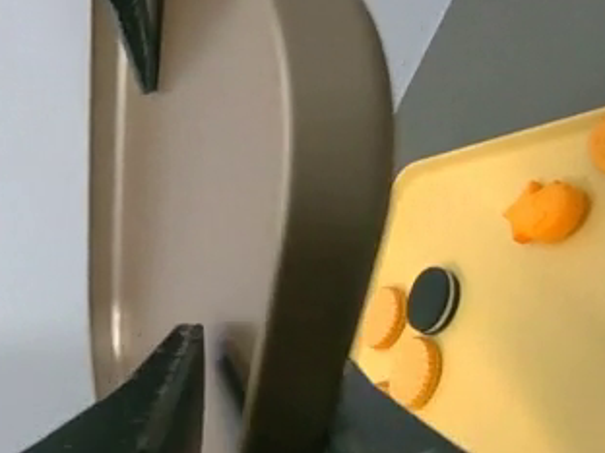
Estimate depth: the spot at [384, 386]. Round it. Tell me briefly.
Close to 22 inches.

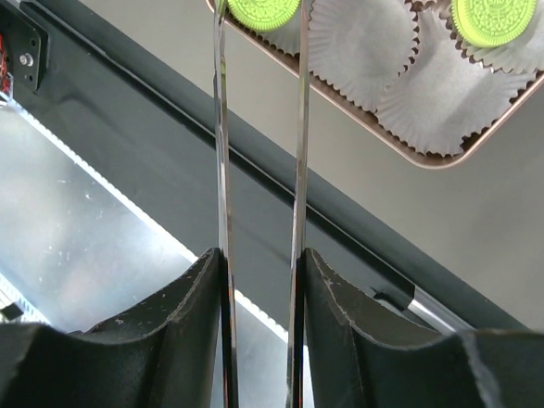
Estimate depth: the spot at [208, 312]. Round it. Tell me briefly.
Close to 4 inches.

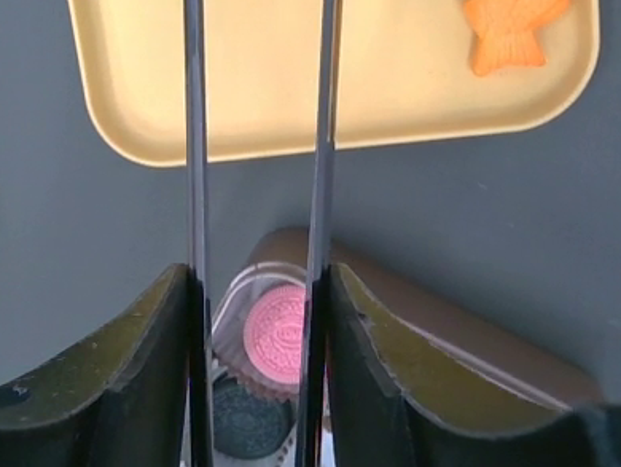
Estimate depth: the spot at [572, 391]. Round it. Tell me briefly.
Close to 11 inches.

